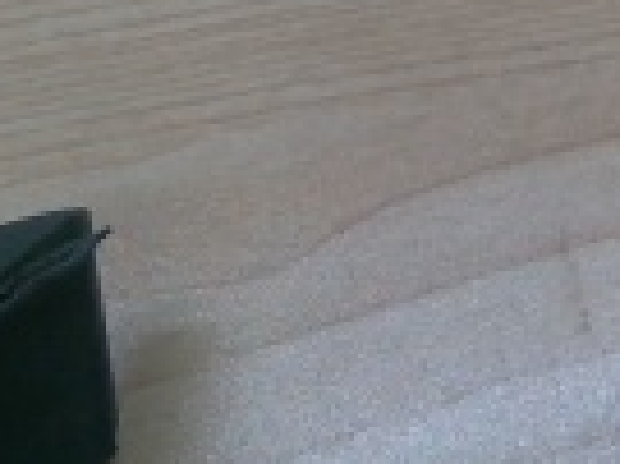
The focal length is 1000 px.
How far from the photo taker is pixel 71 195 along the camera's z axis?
0.391ft

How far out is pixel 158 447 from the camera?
0.351ft

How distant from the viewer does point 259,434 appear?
0.105 meters

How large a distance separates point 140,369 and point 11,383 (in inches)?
1.39

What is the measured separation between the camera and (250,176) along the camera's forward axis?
0.117 m

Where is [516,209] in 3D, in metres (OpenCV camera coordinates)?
(0.023, -0.003, 0.110)

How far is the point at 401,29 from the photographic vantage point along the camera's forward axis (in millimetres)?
120

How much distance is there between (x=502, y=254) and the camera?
108 millimetres

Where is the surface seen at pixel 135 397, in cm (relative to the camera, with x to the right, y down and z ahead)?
(-1.7, 1.7, 10.9)

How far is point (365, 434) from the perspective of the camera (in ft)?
0.339

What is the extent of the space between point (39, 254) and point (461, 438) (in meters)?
0.045

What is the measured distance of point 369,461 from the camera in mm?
102

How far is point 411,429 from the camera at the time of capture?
0.103 meters

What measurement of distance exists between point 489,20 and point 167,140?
41mm

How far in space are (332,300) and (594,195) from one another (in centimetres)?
3.1

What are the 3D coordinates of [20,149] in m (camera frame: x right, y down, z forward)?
(-0.033, -0.010, 0.123)
